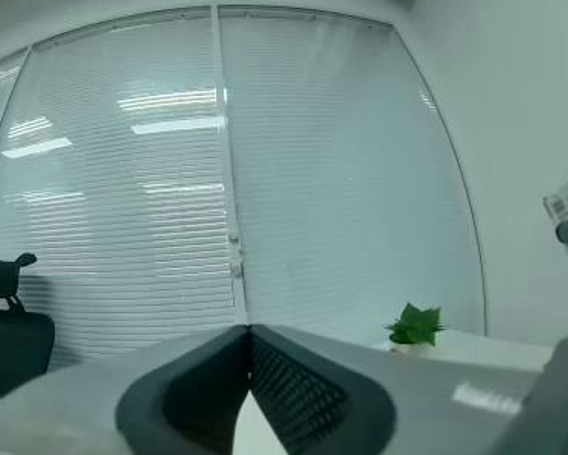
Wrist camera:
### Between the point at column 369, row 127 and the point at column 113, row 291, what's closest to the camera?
point at column 113, row 291

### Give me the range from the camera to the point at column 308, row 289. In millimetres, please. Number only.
750

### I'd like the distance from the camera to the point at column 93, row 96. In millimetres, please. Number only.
621

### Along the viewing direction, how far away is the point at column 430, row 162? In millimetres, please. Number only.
961

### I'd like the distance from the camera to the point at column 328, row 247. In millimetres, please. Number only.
783

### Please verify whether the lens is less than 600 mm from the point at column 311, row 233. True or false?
False.

